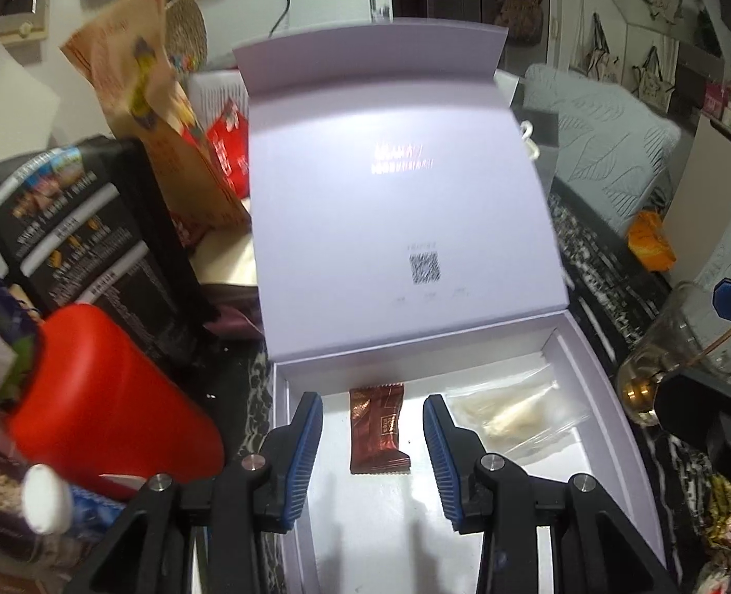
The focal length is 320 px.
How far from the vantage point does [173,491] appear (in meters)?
0.059

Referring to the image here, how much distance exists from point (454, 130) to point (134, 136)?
0.233 m

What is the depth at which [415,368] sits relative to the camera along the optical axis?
0.750 ft

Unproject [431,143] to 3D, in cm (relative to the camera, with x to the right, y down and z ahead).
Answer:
(4.9, -11.7, 21.8)

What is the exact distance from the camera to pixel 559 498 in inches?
2.28

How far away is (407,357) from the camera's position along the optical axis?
21.6cm

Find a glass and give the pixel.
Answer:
(682, 352)

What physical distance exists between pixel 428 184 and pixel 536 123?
0.718 feet

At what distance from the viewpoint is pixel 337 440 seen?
215 millimetres

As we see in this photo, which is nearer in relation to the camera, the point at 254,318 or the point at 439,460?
the point at 439,460

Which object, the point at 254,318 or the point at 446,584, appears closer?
the point at 446,584

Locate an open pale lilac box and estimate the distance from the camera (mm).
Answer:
(603, 385), 170 mm

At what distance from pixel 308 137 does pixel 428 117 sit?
95 mm

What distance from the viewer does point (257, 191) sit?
0.212 meters

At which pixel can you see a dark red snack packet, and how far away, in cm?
(377,430), 21.0 cm

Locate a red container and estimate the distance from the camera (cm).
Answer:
(106, 399), 10.6 cm

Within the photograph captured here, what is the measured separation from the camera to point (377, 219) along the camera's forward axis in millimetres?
210

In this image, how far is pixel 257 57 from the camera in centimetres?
18.7

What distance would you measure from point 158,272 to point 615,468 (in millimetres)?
358

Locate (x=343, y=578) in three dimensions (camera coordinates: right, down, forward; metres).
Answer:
(-0.015, 0.180, 0.145)

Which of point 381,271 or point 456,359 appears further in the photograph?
point 456,359
